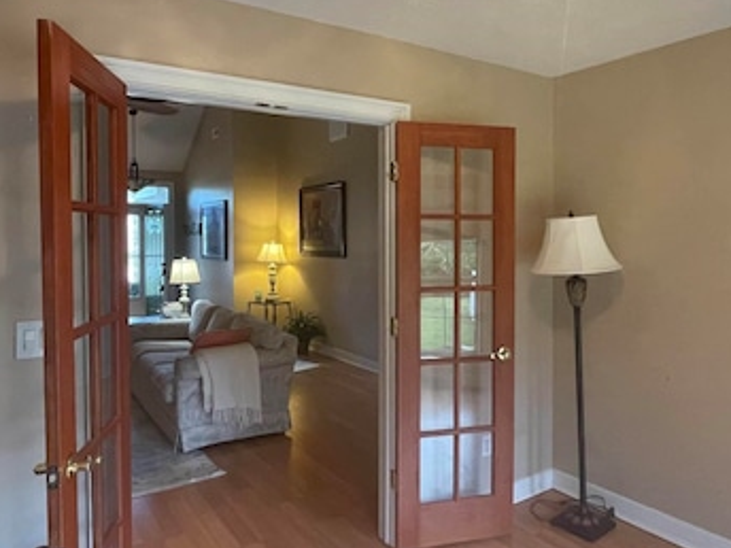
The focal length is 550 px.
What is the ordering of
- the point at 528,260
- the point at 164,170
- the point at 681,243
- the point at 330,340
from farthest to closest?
the point at 164,170 > the point at 330,340 > the point at 528,260 > the point at 681,243

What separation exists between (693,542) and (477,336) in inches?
54.2

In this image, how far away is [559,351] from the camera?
3215mm

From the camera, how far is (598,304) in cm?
302

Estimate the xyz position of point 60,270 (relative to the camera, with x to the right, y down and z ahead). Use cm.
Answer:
(-75, -1, 135)

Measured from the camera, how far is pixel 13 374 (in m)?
1.79

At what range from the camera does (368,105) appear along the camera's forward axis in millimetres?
2493

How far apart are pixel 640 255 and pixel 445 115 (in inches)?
49.0

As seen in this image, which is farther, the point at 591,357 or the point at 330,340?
the point at 330,340

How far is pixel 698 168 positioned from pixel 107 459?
275 centimetres

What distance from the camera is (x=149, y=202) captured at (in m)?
8.91

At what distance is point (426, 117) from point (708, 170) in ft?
4.41

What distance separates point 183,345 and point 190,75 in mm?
3363

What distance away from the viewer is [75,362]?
1555 mm

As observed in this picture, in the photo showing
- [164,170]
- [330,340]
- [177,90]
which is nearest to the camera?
[177,90]

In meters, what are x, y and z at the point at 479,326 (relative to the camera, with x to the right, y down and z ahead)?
(0.59, 0.26, 2.82)

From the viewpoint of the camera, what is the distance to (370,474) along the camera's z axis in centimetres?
355

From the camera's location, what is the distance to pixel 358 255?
6.35m

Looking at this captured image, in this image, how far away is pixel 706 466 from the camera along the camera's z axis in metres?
2.59

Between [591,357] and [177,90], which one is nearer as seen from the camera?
[177,90]

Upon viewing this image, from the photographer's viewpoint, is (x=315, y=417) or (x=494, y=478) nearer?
(x=494, y=478)

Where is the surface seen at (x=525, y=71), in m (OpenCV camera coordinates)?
(0.92, -1.17, 3.04)

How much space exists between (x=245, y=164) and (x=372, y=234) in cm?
235
